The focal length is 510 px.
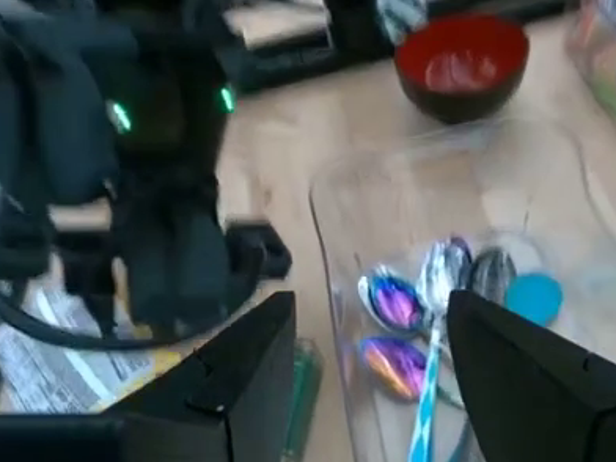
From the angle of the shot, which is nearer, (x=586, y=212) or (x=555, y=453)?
(x=555, y=453)

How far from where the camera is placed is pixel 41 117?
19.8 cm

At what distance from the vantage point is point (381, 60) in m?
0.552

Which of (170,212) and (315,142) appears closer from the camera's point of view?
(170,212)

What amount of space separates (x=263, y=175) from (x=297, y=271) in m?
0.120

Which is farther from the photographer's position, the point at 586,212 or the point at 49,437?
the point at 586,212

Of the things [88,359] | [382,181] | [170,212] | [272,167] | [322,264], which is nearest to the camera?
[170,212]

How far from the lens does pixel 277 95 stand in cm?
56.1

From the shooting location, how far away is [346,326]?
382mm

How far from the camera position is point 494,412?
83mm

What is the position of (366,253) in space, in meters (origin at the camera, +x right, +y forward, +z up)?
(0.048, 0.415, -0.018)

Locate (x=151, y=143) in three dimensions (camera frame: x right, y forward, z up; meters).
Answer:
(-0.068, 0.221, 0.038)

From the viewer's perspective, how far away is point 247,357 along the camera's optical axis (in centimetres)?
7.3

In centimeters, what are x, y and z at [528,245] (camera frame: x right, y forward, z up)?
(16.9, 38.4, -1.1)

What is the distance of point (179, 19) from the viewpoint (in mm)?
226

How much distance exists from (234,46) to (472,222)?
240 millimetres

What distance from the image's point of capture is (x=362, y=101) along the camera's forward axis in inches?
20.63

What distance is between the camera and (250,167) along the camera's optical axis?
50.5cm

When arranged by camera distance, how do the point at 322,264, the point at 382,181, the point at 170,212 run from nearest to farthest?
the point at 170,212 → the point at 322,264 → the point at 382,181

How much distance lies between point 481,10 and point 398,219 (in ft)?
0.942

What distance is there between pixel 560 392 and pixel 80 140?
0.608 feet

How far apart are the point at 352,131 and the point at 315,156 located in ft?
0.152

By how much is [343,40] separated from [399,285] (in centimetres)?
29.8
